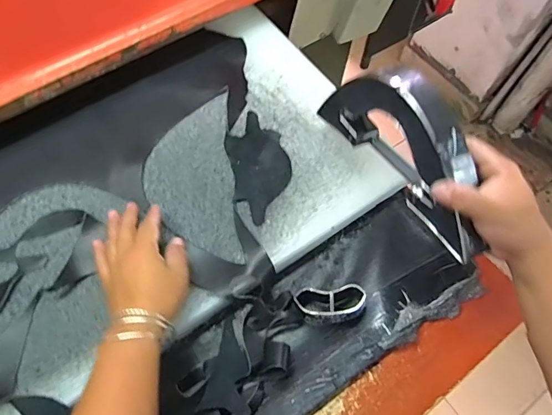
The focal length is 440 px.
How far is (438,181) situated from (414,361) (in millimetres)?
215

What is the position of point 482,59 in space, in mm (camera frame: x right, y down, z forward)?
(835, -599, 1796)

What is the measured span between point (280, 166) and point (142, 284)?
0.235 metres

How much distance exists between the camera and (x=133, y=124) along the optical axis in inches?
23.72

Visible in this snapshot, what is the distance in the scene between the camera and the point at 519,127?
1.958 m

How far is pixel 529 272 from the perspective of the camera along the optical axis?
1.354 ft

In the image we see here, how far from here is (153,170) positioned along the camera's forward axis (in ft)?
1.858

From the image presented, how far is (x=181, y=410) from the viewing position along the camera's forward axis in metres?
0.452

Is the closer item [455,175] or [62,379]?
[455,175]

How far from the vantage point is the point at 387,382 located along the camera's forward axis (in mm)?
480

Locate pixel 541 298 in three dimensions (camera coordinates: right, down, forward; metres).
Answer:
(0.244, 0.084, 0.408)

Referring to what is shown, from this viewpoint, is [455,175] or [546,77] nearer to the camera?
[455,175]

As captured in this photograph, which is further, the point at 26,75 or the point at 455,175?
the point at 26,75

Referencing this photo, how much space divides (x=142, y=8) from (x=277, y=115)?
22.1 centimetres

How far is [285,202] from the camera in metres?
0.554

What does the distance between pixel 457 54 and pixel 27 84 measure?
1777 mm

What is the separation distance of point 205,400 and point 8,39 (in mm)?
450

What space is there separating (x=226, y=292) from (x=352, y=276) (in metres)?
0.159

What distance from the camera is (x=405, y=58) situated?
205.0cm

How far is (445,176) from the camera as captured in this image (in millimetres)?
400

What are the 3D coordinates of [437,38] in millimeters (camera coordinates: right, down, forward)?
(691, -724, 1899)

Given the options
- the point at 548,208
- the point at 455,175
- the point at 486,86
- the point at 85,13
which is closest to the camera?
the point at 455,175

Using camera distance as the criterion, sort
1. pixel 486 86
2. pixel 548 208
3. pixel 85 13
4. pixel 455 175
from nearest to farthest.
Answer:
pixel 455 175 → pixel 85 13 → pixel 548 208 → pixel 486 86
